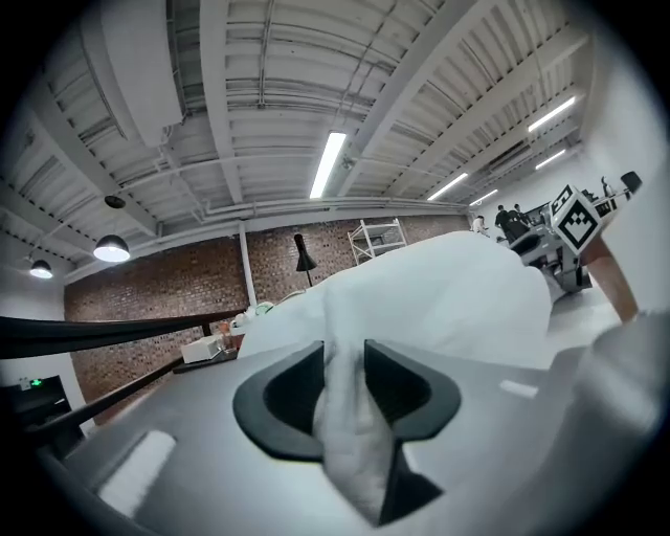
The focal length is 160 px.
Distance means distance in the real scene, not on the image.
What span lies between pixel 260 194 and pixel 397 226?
2984 mm

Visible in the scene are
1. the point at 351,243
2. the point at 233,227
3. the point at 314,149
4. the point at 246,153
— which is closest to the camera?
the point at 246,153

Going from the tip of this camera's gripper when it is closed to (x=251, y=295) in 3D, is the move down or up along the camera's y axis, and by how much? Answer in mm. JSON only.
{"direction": "down", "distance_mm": 480}

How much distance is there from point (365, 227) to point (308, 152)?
5.245ft

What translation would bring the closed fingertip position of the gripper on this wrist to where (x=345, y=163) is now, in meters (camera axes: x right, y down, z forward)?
(0.087, -1.387, 1.808)

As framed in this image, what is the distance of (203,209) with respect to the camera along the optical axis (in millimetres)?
2096

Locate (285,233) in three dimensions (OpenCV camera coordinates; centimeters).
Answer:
(-103.5, -56.4, 294.3)

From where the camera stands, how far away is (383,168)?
111.95 inches

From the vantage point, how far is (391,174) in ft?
10.13

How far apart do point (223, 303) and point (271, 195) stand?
7.031 ft

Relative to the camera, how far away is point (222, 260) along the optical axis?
7.989 ft

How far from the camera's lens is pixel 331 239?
3.24 m

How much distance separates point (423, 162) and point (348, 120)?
1.84 m

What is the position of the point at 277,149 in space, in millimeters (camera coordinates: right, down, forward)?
(-855, -1602, 1859)

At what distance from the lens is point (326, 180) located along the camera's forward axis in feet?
6.65

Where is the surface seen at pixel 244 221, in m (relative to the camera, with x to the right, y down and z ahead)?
(-1.782, -0.789, 2.680)

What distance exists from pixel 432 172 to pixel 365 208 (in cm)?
192.4

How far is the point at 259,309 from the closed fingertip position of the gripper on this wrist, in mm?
666

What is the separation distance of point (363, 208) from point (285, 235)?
1.97 metres

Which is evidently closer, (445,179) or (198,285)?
(198,285)

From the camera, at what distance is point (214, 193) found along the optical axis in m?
2.11

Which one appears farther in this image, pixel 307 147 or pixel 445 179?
pixel 445 179

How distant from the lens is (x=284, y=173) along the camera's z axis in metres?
2.35

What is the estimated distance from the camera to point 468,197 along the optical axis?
13.757 feet

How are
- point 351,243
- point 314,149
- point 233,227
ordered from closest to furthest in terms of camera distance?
point 314,149, point 233,227, point 351,243

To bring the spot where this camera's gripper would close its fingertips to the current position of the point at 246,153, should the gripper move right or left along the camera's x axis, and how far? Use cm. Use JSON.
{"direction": "left", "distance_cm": 127.8}

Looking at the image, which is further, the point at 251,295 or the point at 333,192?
the point at 333,192
